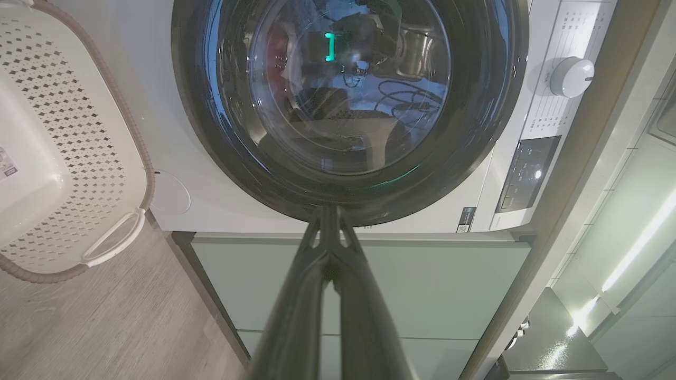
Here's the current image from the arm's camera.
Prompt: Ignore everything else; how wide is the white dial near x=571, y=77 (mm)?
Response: 58 mm

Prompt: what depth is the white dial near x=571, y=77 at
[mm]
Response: 358 mm

